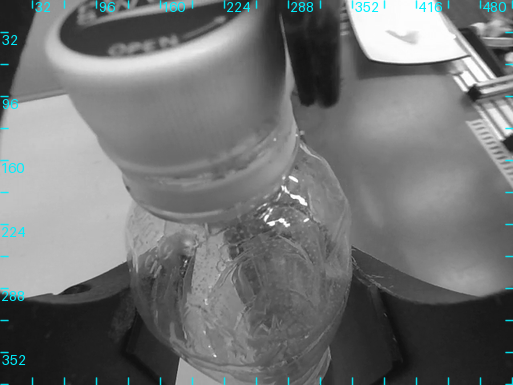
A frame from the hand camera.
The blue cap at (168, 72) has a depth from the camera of 5.3 cm.
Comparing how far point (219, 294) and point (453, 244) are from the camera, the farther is point (453, 244).
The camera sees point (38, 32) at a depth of 53.1 cm.
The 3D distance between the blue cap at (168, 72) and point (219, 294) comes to 5.1 cm.
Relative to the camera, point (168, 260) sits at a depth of 8.2 cm.
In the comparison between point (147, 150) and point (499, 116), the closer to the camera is point (147, 150).
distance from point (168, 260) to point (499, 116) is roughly 73.5 cm
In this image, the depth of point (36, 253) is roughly 45.4 cm.
